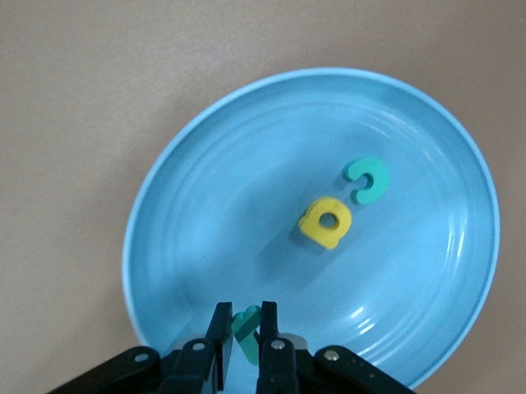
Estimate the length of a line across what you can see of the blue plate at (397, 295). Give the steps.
Physical size: about 19.1 cm
Edges: (138, 195), (498, 244)
Size in pixels = sqrt((498 - 138)^2 + (244 - 195)^2) = 363 px
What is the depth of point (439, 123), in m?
0.159
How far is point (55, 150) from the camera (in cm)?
15.7
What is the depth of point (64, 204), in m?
0.164
